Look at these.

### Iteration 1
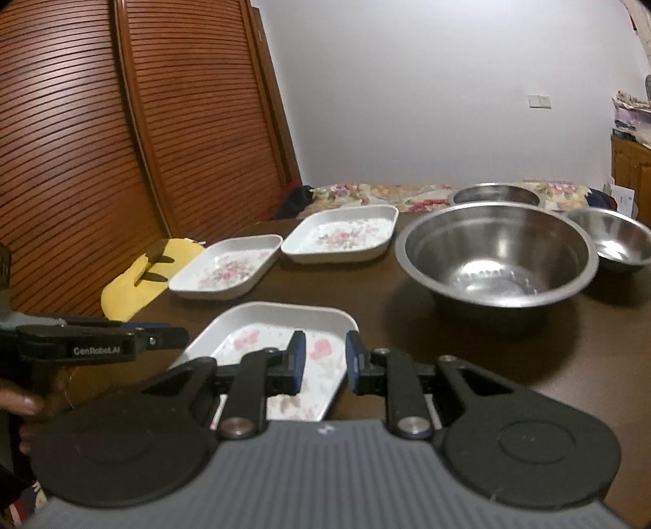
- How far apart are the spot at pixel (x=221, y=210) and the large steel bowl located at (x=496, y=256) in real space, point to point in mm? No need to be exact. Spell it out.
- one thousand seventy-six millimetres
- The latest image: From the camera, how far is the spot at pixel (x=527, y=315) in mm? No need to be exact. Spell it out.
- one hundred eighty millimetres
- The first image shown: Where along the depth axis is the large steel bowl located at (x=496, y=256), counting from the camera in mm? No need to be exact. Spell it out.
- two hundred eighty millimetres

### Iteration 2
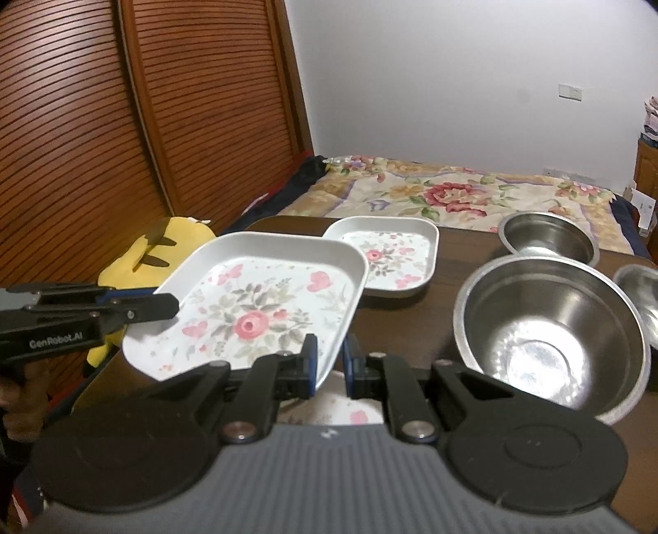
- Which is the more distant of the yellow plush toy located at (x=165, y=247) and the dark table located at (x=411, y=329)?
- the yellow plush toy
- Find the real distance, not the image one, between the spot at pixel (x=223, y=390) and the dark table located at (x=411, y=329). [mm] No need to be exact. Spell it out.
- two hundred twenty-eight millimetres

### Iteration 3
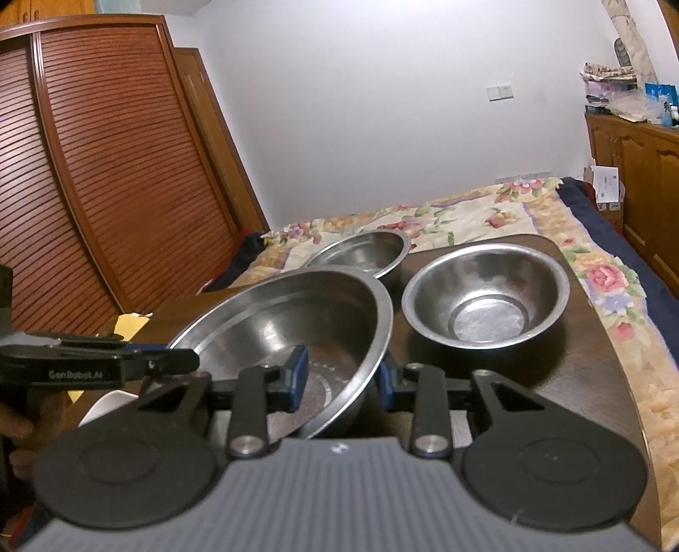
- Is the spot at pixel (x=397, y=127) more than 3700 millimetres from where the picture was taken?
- no
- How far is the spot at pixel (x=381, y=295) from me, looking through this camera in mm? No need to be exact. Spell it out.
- one hundred fifty-nine millimetres
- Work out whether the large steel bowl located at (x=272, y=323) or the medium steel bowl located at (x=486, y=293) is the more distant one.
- the medium steel bowl
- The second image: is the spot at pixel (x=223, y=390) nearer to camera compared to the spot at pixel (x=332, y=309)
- yes
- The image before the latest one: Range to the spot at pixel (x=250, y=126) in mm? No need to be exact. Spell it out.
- one thousand ninety-two millimetres
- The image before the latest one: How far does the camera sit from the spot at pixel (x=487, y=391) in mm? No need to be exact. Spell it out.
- seventy-two millimetres
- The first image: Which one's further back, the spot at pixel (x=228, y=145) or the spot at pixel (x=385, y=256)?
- the spot at pixel (x=228, y=145)
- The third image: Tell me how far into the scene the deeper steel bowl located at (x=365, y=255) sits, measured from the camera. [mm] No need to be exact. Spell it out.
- three hundred eighty-nine millimetres
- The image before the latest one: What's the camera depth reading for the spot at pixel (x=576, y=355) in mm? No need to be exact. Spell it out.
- two hundred two millimetres
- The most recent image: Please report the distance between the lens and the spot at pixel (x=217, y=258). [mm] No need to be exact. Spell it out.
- one thousand three hundred fifty-one millimetres
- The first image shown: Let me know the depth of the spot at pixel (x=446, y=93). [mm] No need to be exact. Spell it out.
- one thousand seven hundred thirty-six millimetres
